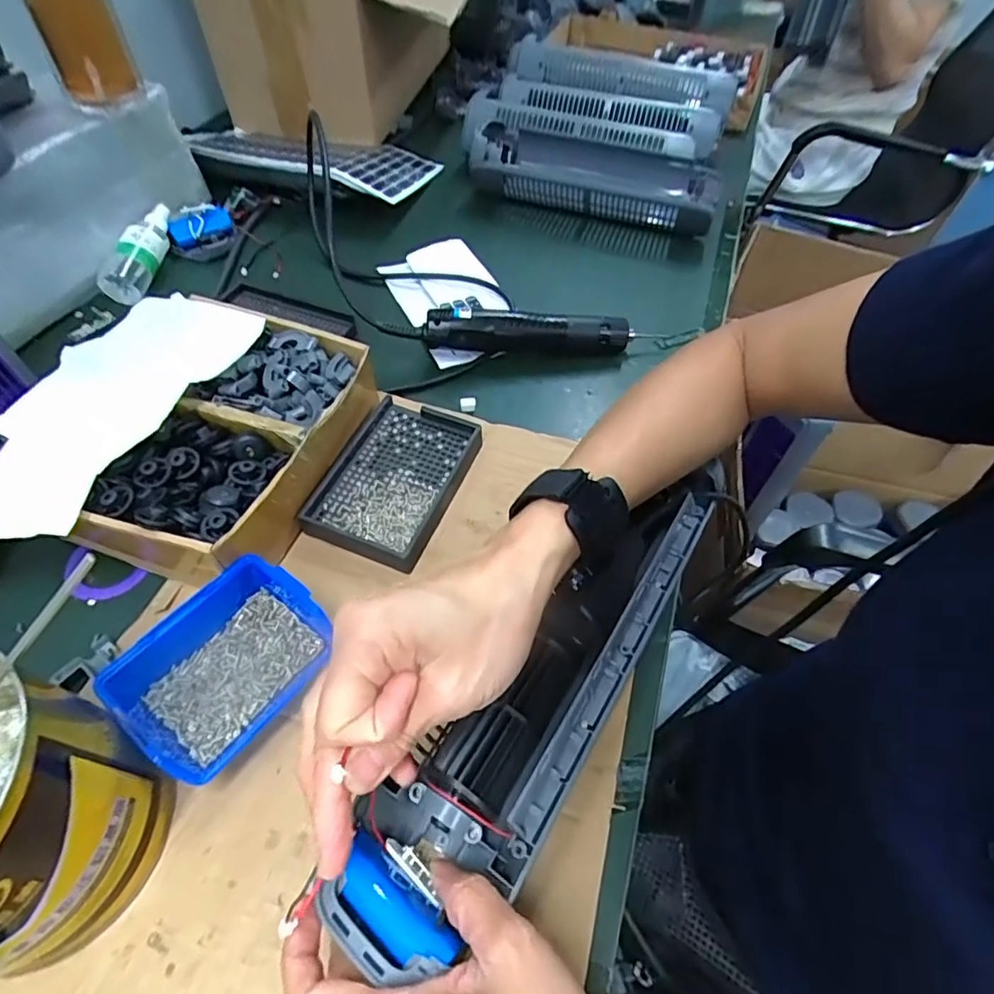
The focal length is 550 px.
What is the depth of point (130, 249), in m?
0.569
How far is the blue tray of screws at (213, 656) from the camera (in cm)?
33.0
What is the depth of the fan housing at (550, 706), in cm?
30.0
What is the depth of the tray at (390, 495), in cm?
43.5
